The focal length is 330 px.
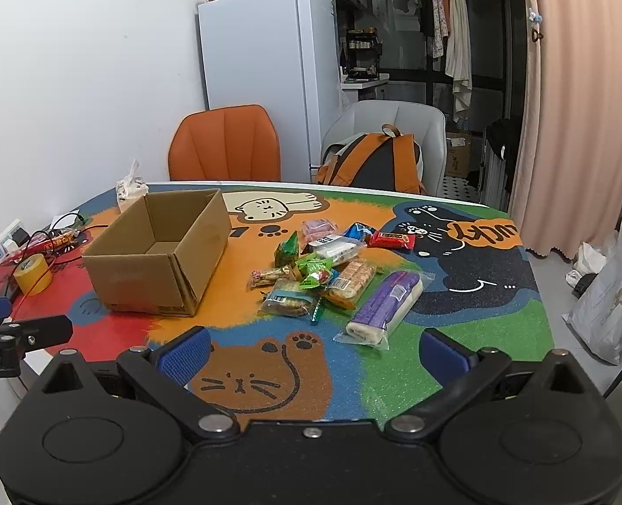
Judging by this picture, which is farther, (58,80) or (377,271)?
(58,80)

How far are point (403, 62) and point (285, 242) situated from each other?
3.264 meters

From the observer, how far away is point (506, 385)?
75 millimetres

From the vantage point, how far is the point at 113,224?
0.439 m

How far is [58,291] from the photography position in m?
0.468

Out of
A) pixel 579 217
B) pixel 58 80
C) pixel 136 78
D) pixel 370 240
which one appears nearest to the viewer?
pixel 370 240

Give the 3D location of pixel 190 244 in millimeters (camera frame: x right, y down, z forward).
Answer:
(-152, -10, 393)

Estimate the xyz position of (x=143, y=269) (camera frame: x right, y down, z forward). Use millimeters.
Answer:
(-202, 21, 361)

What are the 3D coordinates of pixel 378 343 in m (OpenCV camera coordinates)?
(0.072, 0.098, 0.338)

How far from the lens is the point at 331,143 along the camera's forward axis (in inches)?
45.14

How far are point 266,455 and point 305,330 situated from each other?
13.24 inches

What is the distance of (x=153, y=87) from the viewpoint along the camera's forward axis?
108.0cm

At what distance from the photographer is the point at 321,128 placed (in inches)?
51.79

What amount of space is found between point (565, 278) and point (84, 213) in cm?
226.5

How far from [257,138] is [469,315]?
113.3cm

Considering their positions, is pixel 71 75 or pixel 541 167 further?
pixel 541 167

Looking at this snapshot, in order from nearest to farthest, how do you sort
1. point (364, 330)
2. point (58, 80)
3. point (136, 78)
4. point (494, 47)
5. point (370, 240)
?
1. point (364, 330)
2. point (370, 240)
3. point (58, 80)
4. point (136, 78)
5. point (494, 47)

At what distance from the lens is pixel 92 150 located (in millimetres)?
894

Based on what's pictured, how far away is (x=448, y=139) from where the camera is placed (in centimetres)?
263.5

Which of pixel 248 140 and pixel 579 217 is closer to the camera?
pixel 248 140

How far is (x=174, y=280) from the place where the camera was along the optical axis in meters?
0.366

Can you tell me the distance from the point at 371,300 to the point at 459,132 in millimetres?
2964

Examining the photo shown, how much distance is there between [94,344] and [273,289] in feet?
0.867
